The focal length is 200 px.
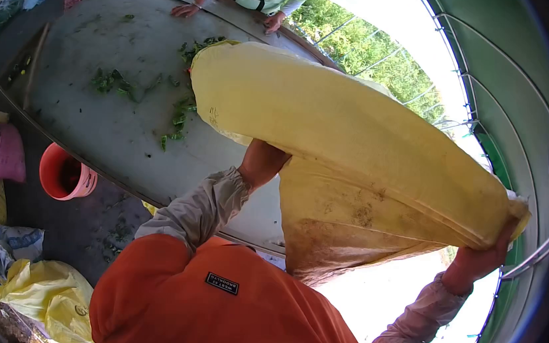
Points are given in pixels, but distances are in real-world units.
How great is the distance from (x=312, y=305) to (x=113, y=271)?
26.7 centimetres

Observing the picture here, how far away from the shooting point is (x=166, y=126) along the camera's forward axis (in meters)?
0.61

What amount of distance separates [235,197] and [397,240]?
317 mm

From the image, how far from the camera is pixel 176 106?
2.110ft

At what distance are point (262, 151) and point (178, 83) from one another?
19.49 inches

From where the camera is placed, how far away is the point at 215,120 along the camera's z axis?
0.52 meters

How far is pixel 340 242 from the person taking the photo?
333 millimetres

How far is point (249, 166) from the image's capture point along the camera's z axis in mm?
425

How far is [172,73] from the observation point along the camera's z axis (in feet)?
2.12

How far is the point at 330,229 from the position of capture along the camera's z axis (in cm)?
33.4

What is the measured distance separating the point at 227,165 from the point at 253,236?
278mm

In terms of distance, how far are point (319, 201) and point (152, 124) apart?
23.10 inches

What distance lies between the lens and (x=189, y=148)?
0.65 metres

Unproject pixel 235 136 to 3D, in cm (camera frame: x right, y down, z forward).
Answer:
(-12.0, -10.7, 61.0)

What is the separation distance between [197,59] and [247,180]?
51.6cm

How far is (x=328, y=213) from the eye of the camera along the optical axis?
32.9 centimetres

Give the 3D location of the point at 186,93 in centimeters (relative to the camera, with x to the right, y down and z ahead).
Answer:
(-32.8, -29.2, 67.2)

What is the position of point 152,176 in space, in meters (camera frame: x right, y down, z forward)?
(-0.385, 0.020, 0.563)
